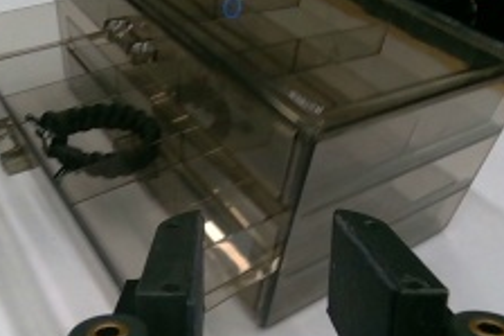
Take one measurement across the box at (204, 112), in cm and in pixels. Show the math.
Real span ≈ 28.1 cm
Edges: (0, 14), (442, 226)
Span in pixels = √((442 − 0)² + (226 − 14)²) = 490 px
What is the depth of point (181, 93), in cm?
21.0
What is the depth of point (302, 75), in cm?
24.3
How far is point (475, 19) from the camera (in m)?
1.822
